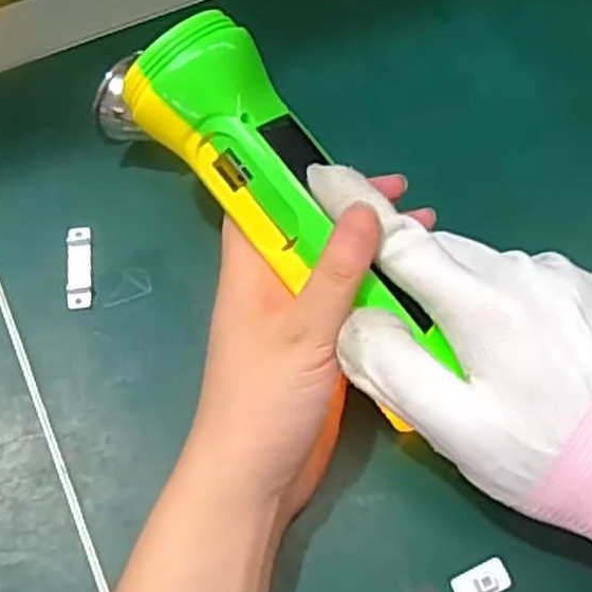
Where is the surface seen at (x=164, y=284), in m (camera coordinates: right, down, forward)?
(-0.057, -0.006, 0.331)

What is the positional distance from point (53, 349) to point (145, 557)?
0.103 m

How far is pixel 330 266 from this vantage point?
0.842 ft

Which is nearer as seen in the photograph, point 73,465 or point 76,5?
point 73,465

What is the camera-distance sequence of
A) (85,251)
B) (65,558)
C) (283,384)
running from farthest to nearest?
(85,251)
(65,558)
(283,384)

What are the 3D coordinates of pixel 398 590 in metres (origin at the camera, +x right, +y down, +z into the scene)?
(0.036, 0.103, 0.292)

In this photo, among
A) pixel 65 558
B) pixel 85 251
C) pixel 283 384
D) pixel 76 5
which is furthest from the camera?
pixel 76 5

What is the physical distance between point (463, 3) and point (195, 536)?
0.294 metres

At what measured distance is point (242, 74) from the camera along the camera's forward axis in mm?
273

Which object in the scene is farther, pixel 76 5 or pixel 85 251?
pixel 76 5

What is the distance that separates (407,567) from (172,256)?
6.03 inches

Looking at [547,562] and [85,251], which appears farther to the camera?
[85,251]

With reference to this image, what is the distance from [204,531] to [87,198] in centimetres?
16.7

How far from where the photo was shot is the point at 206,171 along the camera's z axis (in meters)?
0.275

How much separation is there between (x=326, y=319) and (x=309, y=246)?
27mm

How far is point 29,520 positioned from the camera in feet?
0.966

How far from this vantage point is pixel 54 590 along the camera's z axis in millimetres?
287

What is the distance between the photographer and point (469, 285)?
253mm

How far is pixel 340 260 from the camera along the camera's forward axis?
0.837 ft

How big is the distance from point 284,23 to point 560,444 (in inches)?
9.33

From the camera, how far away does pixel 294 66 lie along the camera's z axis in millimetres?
367

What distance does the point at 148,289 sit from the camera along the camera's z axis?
13.00 inches

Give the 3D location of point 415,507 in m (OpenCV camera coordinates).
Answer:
(0.044, 0.077, 0.302)
